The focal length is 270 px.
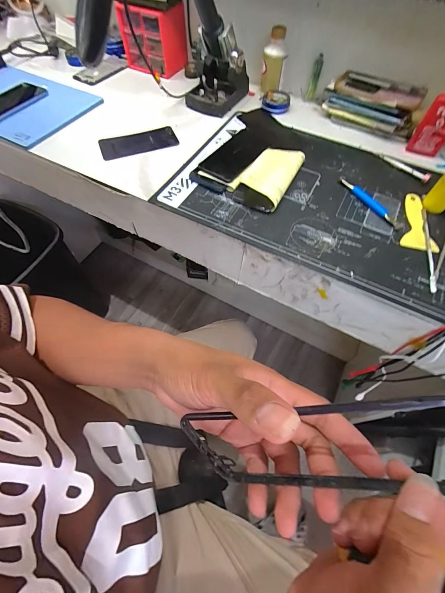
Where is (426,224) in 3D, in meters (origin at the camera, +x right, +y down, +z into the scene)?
(0.329, -0.116, 0.439)

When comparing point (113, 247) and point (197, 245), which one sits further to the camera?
point (113, 247)

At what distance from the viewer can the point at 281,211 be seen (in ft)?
1.51

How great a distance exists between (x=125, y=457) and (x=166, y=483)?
156 mm

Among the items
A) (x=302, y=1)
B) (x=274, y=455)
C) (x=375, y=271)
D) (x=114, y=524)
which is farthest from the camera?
(x=302, y=1)

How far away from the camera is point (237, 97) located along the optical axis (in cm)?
62.6

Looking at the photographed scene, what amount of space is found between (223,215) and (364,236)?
0.746 ft

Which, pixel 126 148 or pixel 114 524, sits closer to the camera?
pixel 114 524

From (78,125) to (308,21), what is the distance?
49.9 centimetres

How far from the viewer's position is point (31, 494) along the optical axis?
0.18 m

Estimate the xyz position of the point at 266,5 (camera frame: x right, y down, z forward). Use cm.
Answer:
(10.1, -67.0, 62.8)

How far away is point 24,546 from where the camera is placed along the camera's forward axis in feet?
0.56

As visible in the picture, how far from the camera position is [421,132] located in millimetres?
506

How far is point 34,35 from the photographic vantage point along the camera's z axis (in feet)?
2.17

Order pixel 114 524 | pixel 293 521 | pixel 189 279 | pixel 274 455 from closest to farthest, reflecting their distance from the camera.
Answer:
pixel 293 521 < pixel 274 455 < pixel 114 524 < pixel 189 279

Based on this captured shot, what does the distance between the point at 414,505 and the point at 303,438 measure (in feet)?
0.24

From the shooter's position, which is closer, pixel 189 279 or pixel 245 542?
pixel 245 542

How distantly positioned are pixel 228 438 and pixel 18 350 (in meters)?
0.21

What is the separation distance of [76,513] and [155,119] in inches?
25.25

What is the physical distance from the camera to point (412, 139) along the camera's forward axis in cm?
52.1

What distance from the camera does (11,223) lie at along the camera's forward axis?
690 mm

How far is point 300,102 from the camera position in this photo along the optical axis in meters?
0.63

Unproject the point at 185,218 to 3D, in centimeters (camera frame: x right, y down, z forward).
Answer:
(-6.0, -12.9, 44.9)
